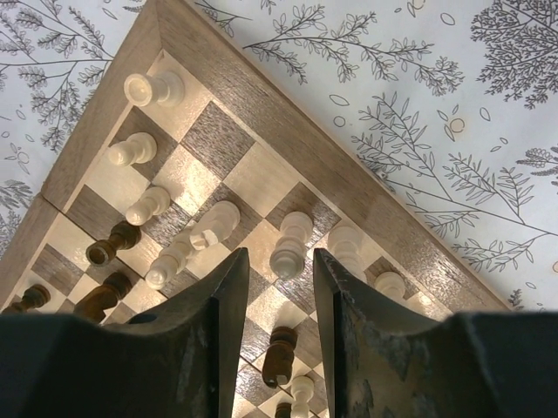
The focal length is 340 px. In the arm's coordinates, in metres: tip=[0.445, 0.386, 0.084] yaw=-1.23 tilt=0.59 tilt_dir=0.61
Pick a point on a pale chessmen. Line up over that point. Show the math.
Pale chessmen: pixel (288, 259)
Where the gripper would land: (278, 257)
Offset right in the picture: about 0.005 m
Offset up in the picture: about 0.003 m
Picture right, in the arm's axes = (cos(yaw), sin(yaw)) = (cos(-1.23), sin(-1.23)) = (0.334, -0.942)
Picture up, in the arm's axes = (-sin(yaw), cos(yaw)) = (0.942, 0.334)
Move = offset right * picture right + offset up * picture up = 0.005 * (0.334, -0.942) + 0.003 * (0.942, 0.334) = (0.004, -0.004) m
Goal = tip + move = (0.445, 0.386) + (0.004, -0.004) = (0.449, 0.382) m
Distance to move = sqrt(0.004^2 + (-0.004)^2) = 0.006 m
Lined up before moving (within 0.02 m)? 0.006 < 0.02, so yes
